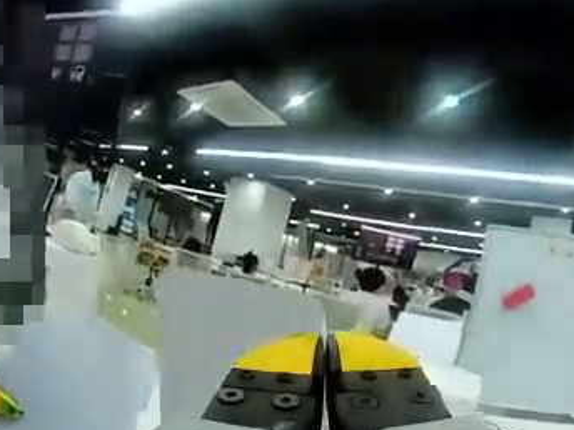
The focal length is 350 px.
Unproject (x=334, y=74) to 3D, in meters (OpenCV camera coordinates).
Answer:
(0.423, -1.291, 3.018)

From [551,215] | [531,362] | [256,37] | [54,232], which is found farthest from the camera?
[551,215]

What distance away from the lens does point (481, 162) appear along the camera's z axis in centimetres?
366.4

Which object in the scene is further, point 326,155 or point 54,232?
point 326,155

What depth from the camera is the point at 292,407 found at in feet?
0.246

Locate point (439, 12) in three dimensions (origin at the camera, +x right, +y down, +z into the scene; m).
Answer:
(1.027, -1.379, 1.944)

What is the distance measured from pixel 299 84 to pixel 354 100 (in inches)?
22.98

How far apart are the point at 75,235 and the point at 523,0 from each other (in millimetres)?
3266

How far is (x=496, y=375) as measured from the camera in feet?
2.923

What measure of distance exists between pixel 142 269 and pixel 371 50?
12.479 ft

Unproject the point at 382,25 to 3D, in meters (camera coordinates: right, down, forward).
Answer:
(0.689, -1.392, 2.249)

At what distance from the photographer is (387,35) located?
2.335m

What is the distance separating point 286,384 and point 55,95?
1.009 metres

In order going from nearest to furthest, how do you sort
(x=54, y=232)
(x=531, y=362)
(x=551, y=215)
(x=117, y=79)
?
(x=117, y=79), (x=531, y=362), (x=54, y=232), (x=551, y=215)

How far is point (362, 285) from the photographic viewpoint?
2.722 meters

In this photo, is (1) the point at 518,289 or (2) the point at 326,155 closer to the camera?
(1) the point at 518,289

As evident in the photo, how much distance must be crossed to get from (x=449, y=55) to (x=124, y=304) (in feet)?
13.169

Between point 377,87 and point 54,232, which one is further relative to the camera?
point 377,87

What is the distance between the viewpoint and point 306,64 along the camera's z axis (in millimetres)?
2963

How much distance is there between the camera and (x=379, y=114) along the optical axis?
347.1 cm

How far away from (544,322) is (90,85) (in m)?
1.477

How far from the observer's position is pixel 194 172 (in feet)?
17.844

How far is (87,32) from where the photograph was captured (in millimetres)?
751
